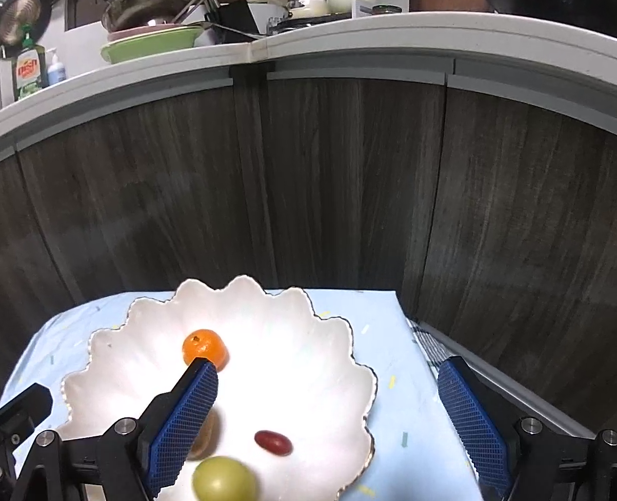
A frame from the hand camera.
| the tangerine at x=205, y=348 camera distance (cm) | 29 |
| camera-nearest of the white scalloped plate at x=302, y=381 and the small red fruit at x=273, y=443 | small red fruit |
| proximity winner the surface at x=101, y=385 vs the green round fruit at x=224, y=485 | green round fruit at x=224, y=485 |
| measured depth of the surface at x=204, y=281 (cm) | 64 |
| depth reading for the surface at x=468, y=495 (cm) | 17 |
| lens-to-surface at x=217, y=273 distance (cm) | 65 |
